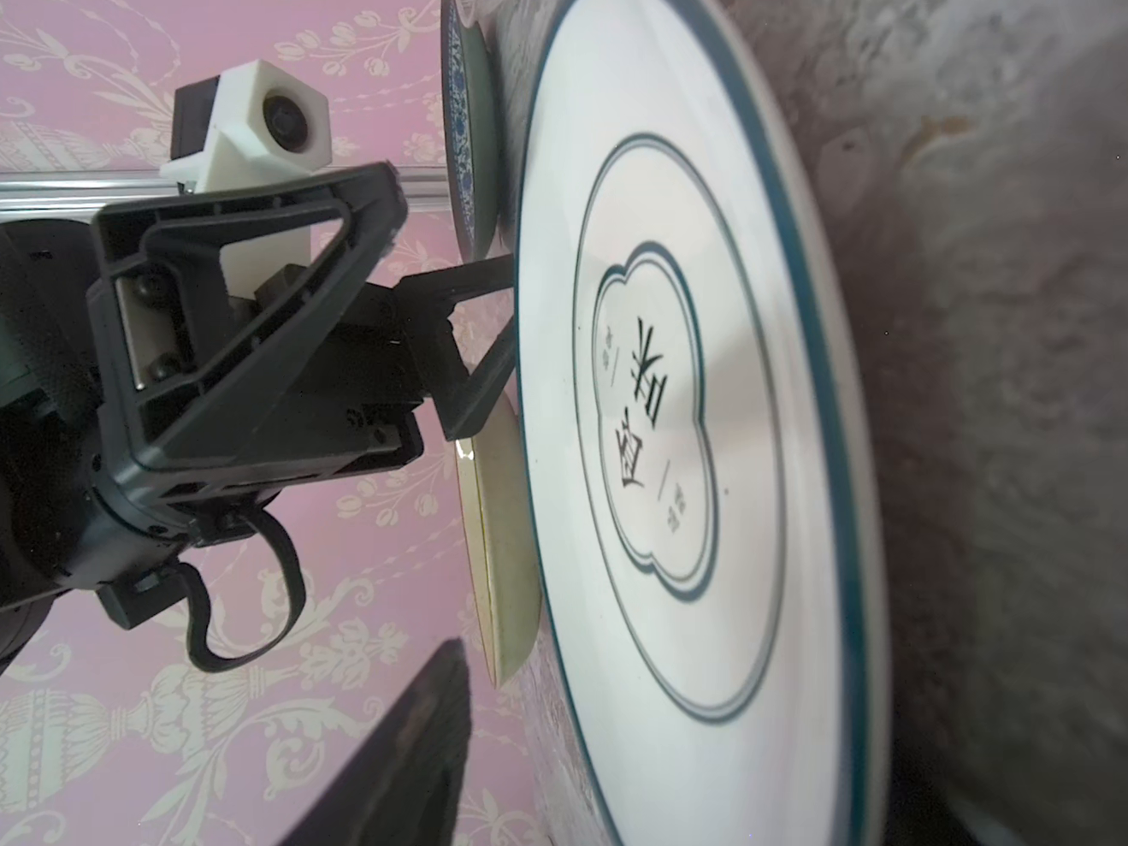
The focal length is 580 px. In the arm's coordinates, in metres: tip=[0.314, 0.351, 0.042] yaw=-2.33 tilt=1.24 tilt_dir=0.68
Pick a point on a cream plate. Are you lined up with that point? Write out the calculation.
Cream plate: pixel (702, 492)
Spot straight below the gripper: (728, 643)
Offset right in the image ≈ -0.014 m
Offset up in the image ≈ 0.019 m
Image right, in the arm's axes = (cos(yaw), sin(yaw)) = (cos(-2.33), sin(-2.33)) = (-0.688, -0.725)
Image up, in the arm's axes = (-sin(yaw), cos(yaw)) = (0.725, -0.688)
Move = offset right × image right + offset up × image up = -0.014 × (-0.688, -0.725) + 0.019 × (0.725, -0.688) = (0.023, -0.003) m
New position = tip + move = (0.314, 0.351) + (0.023, -0.003) = (0.337, 0.348) m
Distance to move = √(0.023² + (-0.003)²) = 0.023 m
Lined up (within 0.02 m)? 0.023 ≥ 0.02, so no
